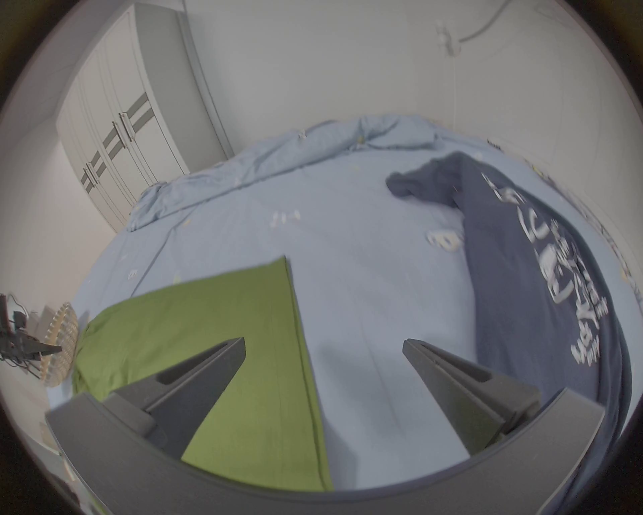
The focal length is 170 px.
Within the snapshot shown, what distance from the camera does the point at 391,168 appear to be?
13.15 inches

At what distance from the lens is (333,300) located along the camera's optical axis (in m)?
0.154

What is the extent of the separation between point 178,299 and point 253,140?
146.8 centimetres

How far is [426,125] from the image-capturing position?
0.409m

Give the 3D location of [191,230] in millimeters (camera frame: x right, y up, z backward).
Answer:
(-288, 60, -326)

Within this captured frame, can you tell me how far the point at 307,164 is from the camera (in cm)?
44.5

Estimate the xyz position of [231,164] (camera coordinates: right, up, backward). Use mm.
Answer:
(-284, 294, -471)

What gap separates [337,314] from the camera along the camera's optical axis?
14.4cm

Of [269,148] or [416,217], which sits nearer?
[416,217]

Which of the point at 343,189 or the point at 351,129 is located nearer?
the point at 343,189

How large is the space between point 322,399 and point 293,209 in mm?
257

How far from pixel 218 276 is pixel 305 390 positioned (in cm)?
17.4

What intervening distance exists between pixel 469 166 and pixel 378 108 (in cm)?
131.8

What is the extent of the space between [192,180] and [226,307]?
0.600m

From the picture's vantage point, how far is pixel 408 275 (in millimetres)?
155

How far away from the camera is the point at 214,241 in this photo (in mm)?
266

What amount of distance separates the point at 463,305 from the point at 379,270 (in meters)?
0.084

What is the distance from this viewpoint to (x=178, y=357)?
134mm

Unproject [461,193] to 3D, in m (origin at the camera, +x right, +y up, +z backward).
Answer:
(0.184, 0.084, -0.182)

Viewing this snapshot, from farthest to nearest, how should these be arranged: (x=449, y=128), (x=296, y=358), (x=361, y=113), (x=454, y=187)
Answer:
(x=361, y=113), (x=449, y=128), (x=454, y=187), (x=296, y=358)

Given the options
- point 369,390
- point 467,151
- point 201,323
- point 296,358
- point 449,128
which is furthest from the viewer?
point 449,128

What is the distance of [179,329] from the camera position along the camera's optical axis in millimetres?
159

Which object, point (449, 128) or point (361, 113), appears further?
point (361, 113)
